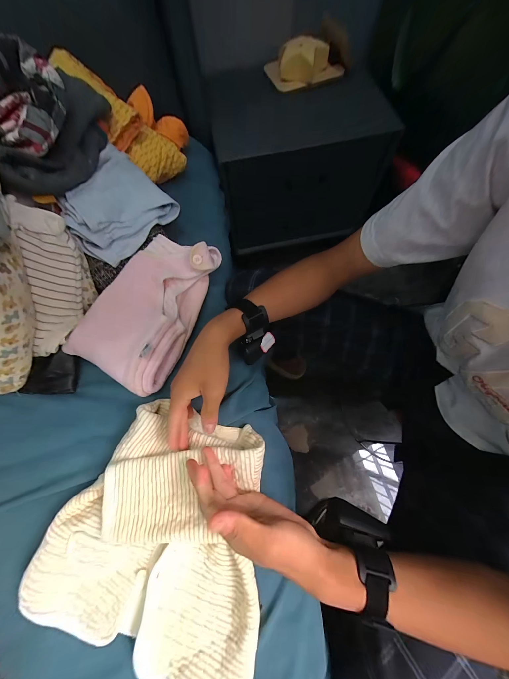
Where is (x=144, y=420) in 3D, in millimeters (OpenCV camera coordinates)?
(-151, 111, 314)

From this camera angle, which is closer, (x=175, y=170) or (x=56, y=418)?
(x=56, y=418)

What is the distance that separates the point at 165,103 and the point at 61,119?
51.4 centimetres

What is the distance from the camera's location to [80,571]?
0.28 meters

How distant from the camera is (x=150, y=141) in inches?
18.28

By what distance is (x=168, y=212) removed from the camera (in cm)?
41.9

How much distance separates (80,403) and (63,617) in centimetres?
25.2

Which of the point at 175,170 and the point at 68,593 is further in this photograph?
the point at 175,170

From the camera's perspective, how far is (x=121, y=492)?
0.942 ft

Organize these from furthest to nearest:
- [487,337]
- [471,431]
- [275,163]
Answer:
1. [275,163]
2. [471,431]
3. [487,337]

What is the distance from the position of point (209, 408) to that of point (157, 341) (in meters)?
0.13

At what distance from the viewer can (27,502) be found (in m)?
0.32

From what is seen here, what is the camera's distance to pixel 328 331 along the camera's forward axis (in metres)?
0.41

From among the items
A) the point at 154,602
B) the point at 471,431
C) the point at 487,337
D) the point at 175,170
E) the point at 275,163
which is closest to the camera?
the point at 487,337

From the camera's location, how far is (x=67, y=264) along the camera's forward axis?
335 mm

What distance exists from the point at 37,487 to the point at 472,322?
600mm

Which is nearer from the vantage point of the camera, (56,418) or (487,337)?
(487,337)

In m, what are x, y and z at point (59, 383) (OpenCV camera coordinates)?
(-0.313, 0.071, 0.367)

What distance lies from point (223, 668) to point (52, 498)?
0.943ft

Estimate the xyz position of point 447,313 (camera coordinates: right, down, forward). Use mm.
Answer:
(248, -33, 295)

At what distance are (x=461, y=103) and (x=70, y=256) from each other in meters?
1.00

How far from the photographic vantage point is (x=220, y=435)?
33.1 centimetres

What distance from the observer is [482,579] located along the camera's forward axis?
245mm
